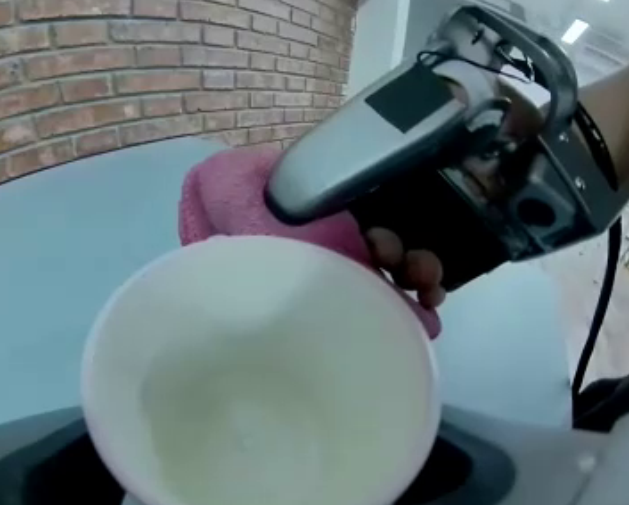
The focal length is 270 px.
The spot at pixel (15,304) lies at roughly 0.127m from the camera.
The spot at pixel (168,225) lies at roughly 0.260m from the camera.
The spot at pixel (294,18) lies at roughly 0.743m from the camera.
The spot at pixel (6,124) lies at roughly 0.255m from the camera.
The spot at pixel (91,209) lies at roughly 0.260m from the camera.
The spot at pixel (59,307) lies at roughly 0.141m from the camera.
